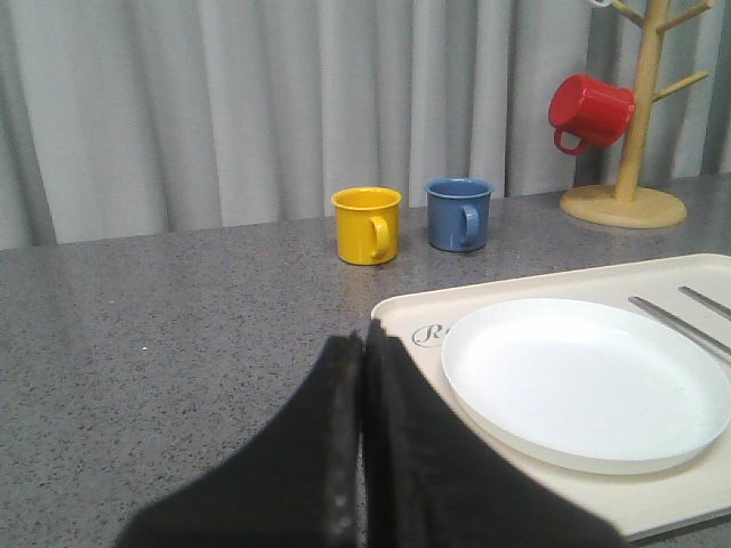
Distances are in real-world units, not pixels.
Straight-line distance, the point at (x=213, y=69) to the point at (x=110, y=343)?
Approximately 351 millimetres.

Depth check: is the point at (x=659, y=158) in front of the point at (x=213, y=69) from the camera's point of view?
No.

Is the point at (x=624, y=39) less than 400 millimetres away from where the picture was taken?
No.

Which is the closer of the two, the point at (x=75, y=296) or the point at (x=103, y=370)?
The point at (x=103, y=370).

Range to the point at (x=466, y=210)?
Approximately 614 millimetres.

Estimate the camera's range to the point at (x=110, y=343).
Approximately 479 millimetres.

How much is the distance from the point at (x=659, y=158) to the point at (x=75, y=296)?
Approximately 818 millimetres.

